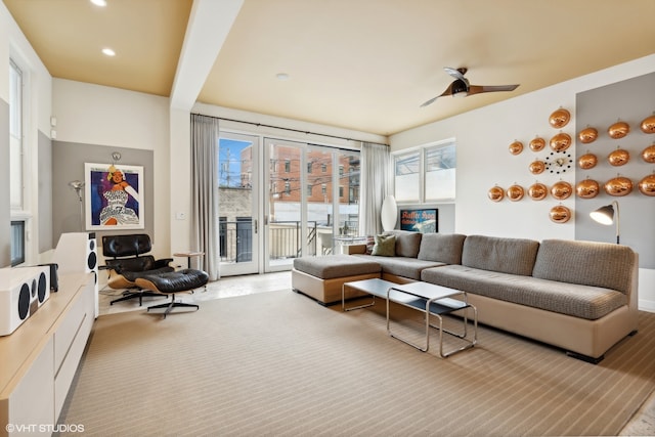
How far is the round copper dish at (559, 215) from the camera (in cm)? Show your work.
Opposite edges: (549, 214), (571, 214)
Physical size ~ 30.5 cm
Size in the image = 571 - 549 = 22 px
Focal length ~ 310 px
Depth = focal length * physical size / size in the image = 310 * 30.5 / 22 = 429.8 cm
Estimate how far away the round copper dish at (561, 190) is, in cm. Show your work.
Opposite edges: (550, 190), (573, 190)
Physical size ~ 30.0 cm
Size in the image = 573 - 550 = 23 px
Depth = focal length * physical size / size in the image = 310 * 30.0 / 23 = 404.3 cm
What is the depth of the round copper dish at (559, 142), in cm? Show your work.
Opposite edges: (549, 141), (571, 141)
Physical size ~ 29.6 cm
Size in the image = 571 - 549 = 22 px
Depth = focal length * physical size / size in the image = 310 * 29.6 / 22 = 417.1 cm
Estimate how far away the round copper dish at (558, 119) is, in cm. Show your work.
Opposite edges: (548, 118), (570, 118)
Physical size ~ 29.4 cm
Size in the image = 570 - 548 = 22 px
Depth = focal length * physical size / size in the image = 310 * 29.4 / 22 = 414.3 cm
